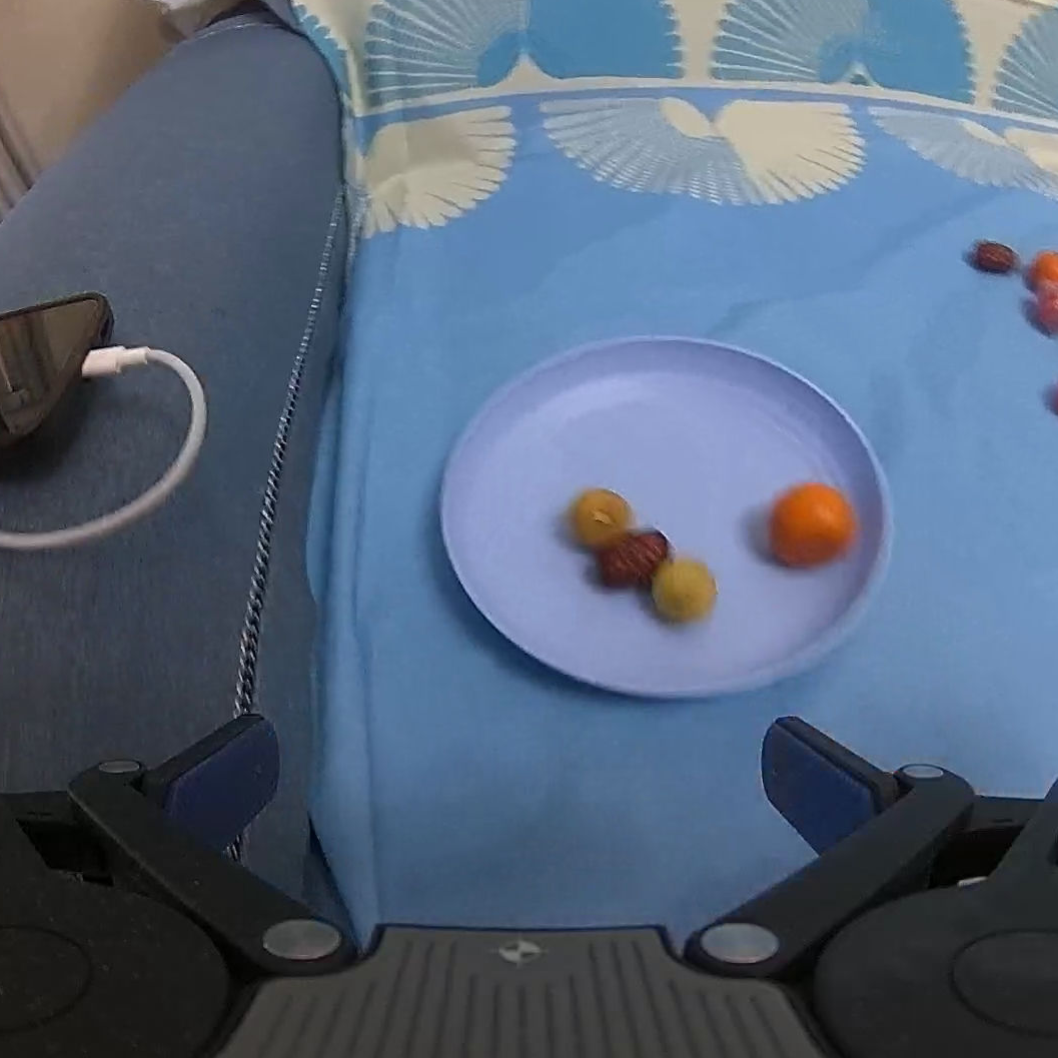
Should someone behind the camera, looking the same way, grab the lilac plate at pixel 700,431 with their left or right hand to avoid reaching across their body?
Right.
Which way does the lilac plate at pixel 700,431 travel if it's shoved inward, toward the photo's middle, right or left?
Left.
